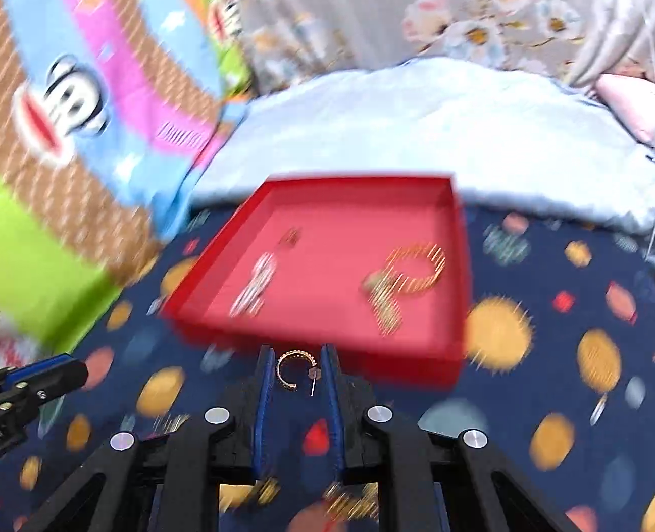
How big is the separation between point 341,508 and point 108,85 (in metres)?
0.724

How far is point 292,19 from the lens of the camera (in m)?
0.852

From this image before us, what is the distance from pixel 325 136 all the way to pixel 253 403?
20.75 inches

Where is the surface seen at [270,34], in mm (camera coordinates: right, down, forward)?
(-183, -855, 907)

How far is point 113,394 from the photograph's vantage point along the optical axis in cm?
23.2

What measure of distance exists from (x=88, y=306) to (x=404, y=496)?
42.5 centimetres

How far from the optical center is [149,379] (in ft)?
0.799

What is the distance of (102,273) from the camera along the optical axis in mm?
341

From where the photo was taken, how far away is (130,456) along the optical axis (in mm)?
53

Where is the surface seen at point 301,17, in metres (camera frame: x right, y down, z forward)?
(-0.067, -0.874, 0.840)

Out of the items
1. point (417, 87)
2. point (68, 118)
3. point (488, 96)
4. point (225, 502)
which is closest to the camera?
point (225, 502)

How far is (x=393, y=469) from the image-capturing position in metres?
0.057

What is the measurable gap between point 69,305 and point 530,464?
0.490 metres

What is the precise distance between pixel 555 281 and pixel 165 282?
44.4cm

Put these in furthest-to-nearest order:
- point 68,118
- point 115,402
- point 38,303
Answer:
1. point 68,118
2. point 38,303
3. point 115,402

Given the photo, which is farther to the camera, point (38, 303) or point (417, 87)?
point (417, 87)

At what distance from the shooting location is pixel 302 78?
1.051 metres

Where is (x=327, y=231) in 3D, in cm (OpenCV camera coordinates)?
(0.0, -4.0, 36.9)

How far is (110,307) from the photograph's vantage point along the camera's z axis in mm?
338

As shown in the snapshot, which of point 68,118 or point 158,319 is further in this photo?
point 68,118

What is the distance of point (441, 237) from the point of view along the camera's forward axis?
32.9cm

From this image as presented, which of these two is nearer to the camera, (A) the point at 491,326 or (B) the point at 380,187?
(A) the point at 491,326

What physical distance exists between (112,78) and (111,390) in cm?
58.2
